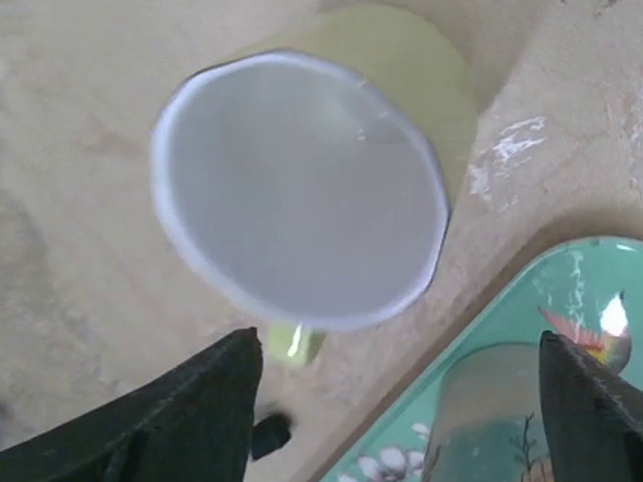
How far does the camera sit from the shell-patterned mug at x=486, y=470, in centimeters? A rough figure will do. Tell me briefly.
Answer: The camera is 25 cm from the shell-patterned mug at x=486, y=470.
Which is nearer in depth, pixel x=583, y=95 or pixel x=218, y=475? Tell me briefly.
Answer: Pixel x=218, y=475, I think.
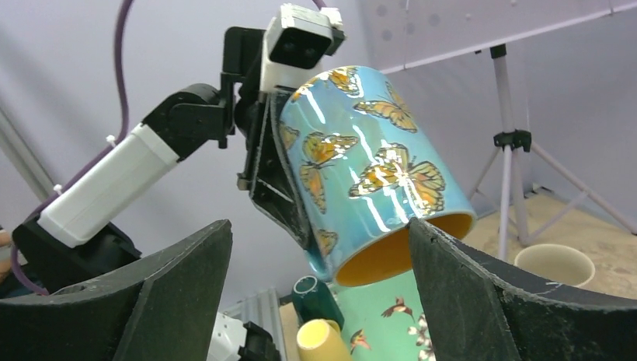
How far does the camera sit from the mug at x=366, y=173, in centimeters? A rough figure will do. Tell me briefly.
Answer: The camera is 17 cm from the mug at x=366, y=173.
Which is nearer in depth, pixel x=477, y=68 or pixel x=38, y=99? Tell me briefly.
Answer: Pixel x=38, y=99, I think.
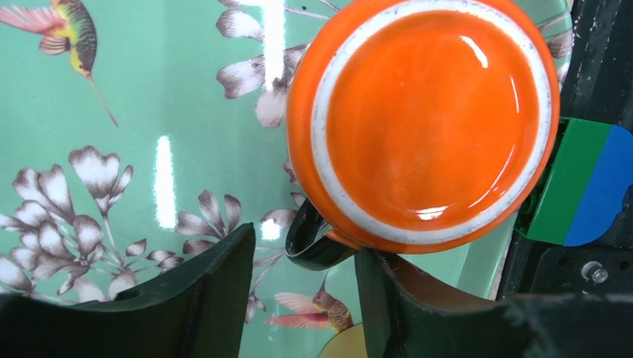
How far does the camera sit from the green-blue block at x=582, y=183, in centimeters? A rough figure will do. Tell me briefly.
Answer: The camera is 16 cm from the green-blue block at x=582, y=183.
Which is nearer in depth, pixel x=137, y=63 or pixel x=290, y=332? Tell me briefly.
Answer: Pixel x=137, y=63, I think.
